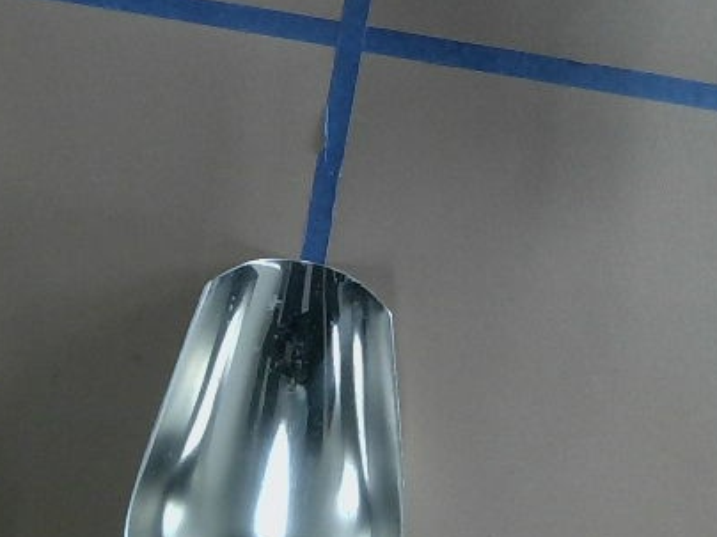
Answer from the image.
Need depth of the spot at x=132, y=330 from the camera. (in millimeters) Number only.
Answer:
317
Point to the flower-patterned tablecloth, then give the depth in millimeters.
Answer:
Flower-patterned tablecloth not found.
